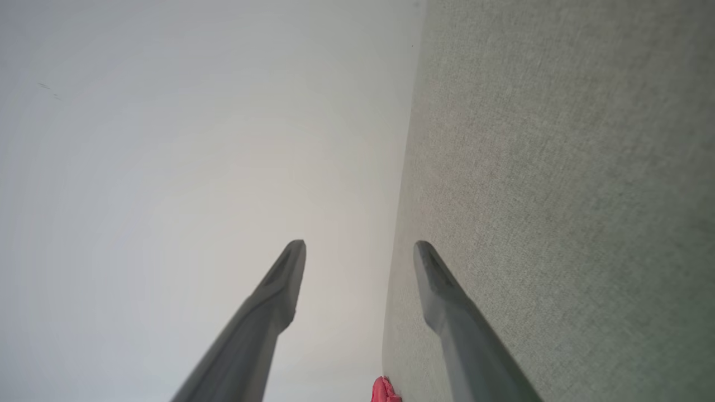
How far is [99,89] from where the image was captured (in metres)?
0.455

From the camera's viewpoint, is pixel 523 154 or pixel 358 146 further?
pixel 358 146

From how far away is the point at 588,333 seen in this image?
11.6 cm

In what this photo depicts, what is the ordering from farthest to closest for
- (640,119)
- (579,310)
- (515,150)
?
(515,150) → (579,310) → (640,119)

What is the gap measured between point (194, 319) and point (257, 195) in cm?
33.9

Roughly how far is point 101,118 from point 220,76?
224mm

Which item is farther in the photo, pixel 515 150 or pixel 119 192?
pixel 119 192

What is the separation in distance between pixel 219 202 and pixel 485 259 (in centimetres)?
51.4

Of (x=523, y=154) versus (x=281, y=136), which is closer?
(x=523, y=154)

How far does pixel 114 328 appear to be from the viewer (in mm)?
605

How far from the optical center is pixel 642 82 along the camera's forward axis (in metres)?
0.090

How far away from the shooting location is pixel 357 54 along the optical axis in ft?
1.642

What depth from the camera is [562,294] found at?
128 mm

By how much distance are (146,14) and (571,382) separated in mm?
656

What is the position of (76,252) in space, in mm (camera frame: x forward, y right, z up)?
(540, -568, -105)

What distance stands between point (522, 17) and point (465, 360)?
0.167 meters

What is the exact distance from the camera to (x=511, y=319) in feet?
0.539

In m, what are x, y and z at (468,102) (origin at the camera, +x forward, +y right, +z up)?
(0.197, 0.080, 0.070)

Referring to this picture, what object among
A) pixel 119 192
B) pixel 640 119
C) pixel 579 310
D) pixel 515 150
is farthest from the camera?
pixel 119 192

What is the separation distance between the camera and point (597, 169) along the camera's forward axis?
0.108 metres

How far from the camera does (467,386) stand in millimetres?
61

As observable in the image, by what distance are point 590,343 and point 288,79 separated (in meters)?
0.525

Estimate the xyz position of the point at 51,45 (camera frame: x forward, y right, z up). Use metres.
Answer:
(0.422, -0.502, 0.256)
